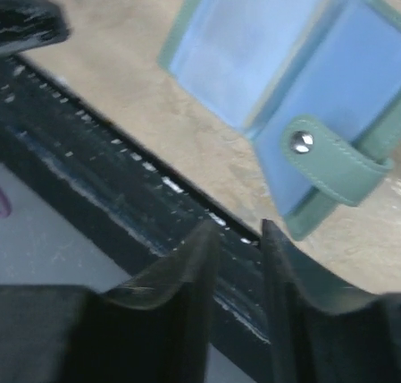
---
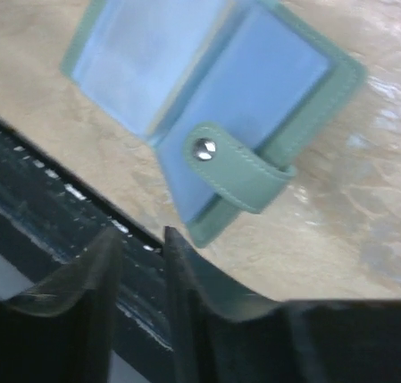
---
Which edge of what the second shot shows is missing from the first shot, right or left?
Right.

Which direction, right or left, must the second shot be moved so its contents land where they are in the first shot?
Right.

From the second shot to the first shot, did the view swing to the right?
No.

